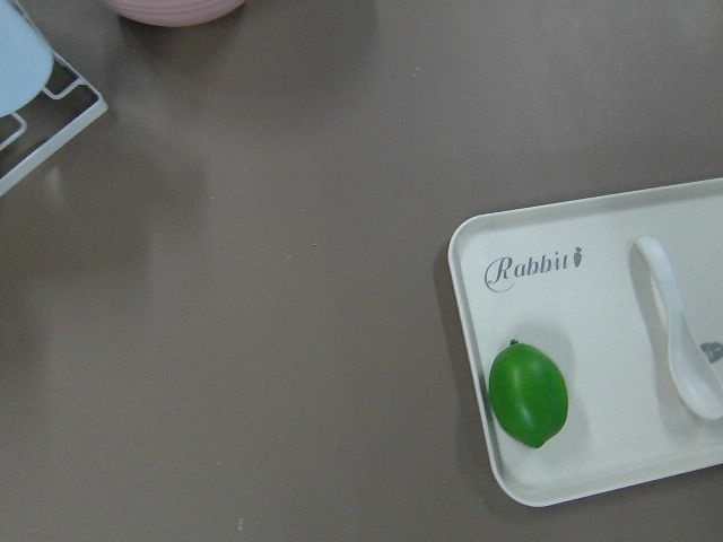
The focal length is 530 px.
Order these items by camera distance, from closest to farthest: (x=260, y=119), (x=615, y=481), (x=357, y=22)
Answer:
(x=615, y=481) → (x=260, y=119) → (x=357, y=22)

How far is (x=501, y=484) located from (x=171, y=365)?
0.837 feet

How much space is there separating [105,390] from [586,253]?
391 millimetres

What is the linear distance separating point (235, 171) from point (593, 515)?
384 millimetres

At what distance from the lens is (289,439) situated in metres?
0.384

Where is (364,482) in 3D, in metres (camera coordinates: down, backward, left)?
(0.152, -0.382, -0.002)

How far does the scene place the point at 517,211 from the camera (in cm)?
43.1

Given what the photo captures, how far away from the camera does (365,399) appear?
396 mm

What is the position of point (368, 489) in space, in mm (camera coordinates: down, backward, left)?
(156, -381, -5)

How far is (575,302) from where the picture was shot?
42.8 cm

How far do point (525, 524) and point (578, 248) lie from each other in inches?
8.69

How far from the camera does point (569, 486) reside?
1.290 feet

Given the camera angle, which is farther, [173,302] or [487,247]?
[487,247]

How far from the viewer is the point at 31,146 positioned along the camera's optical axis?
1.357ft

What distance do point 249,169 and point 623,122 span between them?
0.335 m

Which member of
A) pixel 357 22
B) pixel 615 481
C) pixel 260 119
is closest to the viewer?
pixel 615 481

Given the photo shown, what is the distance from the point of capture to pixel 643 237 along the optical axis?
1.465ft

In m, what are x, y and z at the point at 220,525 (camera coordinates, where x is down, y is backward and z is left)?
(0.176, -0.366, 0.099)

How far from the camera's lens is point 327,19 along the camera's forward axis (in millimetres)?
468

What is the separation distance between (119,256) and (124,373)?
0.089 meters

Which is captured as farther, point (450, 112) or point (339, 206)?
point (450, 112)

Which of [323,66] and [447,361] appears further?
[323,66]

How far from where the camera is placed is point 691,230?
454mm
